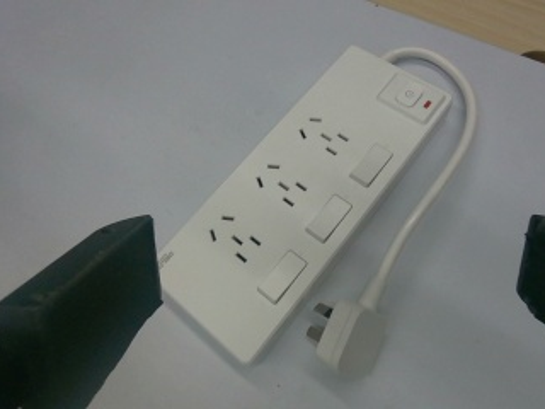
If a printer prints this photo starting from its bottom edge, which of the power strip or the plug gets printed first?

The plug.

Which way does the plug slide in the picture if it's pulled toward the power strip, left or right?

Left.

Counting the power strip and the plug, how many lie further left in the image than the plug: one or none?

One.

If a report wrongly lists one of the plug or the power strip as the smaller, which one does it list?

The power strip.

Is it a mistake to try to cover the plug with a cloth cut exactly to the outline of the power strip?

No.

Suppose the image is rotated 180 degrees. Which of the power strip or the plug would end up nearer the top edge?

The plug.

